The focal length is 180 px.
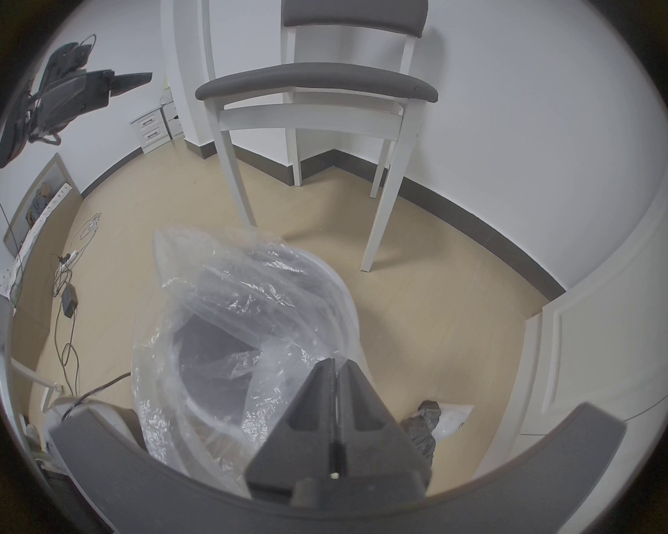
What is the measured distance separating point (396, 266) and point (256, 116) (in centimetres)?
50.0

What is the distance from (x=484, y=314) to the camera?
1.473 ft

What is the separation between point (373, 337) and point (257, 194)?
70.1 centimetres

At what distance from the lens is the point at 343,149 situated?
761 mm

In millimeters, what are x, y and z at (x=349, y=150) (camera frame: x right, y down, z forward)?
(70, -544, 747)

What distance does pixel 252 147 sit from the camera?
73.7 cm

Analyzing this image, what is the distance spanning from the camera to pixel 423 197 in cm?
66.7

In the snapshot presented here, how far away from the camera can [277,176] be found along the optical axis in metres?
0.75

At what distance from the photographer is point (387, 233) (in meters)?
0.60

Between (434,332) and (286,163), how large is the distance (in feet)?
2.60

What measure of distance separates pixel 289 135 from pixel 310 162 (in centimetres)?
18.3

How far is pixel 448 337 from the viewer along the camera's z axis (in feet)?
1.35

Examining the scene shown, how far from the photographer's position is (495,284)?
50.9 centimetres

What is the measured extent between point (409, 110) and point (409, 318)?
0.44m

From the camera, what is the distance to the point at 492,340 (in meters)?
0.40

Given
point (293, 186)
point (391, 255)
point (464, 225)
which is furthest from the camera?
point (293, 186)

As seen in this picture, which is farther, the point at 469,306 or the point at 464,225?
the point at 464,225

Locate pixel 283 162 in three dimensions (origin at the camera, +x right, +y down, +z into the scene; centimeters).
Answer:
(-21.2, -44.0, 67.1)

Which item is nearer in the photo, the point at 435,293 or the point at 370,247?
the point at 370,247

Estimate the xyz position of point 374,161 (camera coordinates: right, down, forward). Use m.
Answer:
(0.174, -0.467, 0.710)

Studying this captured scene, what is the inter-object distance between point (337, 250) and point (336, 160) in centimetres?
55.5

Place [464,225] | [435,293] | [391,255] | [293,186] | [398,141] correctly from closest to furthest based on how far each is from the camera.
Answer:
[398,141], [435,293], [391,255], [464,225], [293,186]

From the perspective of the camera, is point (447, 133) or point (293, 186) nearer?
point (447, 133)
